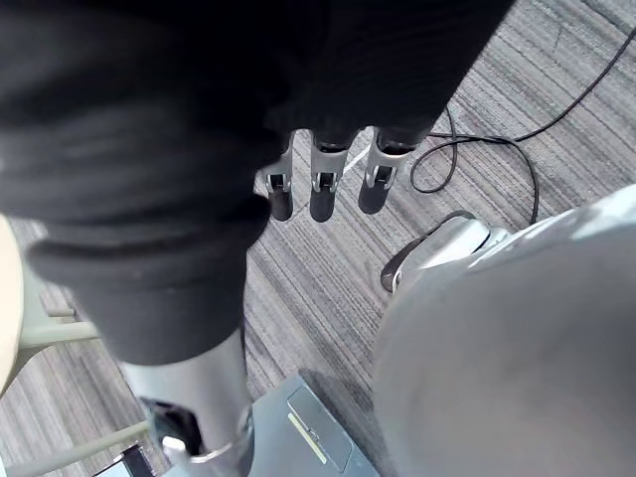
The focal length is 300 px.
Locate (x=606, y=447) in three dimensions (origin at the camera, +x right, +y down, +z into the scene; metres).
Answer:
(0.105, 0.070, 0.102)

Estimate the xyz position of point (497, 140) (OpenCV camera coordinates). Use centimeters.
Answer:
(33.2, -19.6, 52.9)

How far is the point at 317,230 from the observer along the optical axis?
0.63 metres

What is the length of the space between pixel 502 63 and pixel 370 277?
45.6 centimetres

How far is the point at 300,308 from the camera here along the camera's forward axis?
63.6 cm

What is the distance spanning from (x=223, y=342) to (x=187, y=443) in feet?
0.08

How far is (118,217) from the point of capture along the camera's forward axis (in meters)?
0.05

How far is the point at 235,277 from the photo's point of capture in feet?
0.21

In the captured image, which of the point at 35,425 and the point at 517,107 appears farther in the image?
the point at 35,425

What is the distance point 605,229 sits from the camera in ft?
0.44

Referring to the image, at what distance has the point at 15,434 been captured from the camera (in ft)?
3.23

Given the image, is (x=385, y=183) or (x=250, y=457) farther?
(x=385, y=183)

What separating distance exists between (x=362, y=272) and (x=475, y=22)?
0.55 meters

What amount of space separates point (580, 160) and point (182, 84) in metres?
0.65

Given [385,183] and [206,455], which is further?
[385,183]

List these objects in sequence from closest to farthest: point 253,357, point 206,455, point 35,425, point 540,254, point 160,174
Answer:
point 160,174, point 206,455, point 540,254, point 253,357, point 35,425

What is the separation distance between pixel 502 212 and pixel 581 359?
472 millimetres

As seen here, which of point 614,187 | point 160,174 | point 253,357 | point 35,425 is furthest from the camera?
point 35,425

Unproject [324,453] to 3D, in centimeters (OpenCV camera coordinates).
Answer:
(2.2, 32.3, 47.5)

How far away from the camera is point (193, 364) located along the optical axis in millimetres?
64

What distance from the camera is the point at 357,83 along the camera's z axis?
0.214 feet

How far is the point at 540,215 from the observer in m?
0.50
